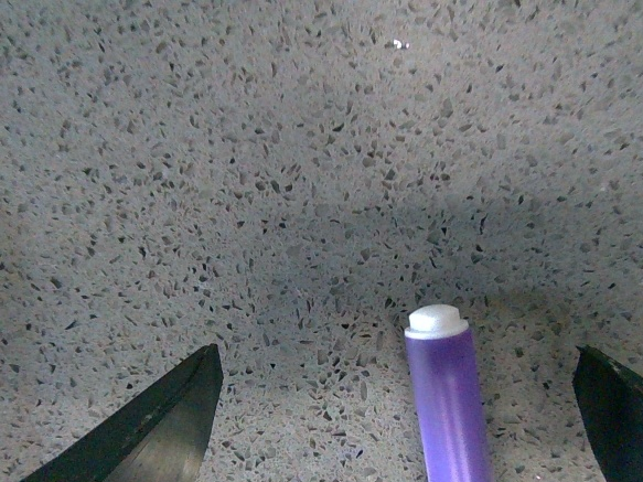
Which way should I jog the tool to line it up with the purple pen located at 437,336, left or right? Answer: Right
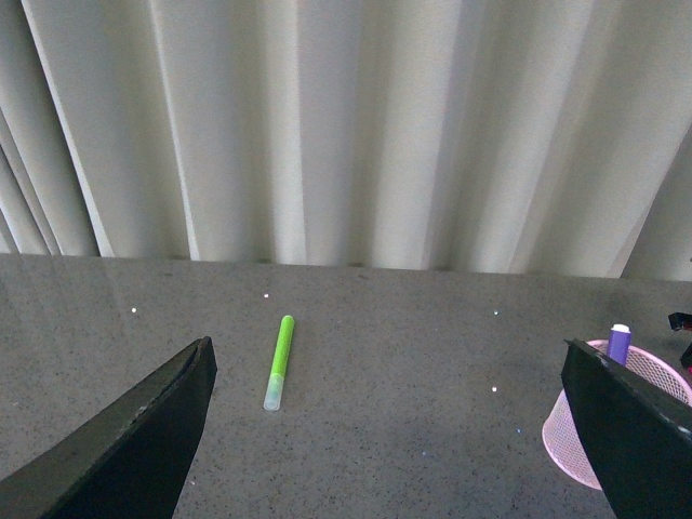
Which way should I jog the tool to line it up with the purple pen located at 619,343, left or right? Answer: Right
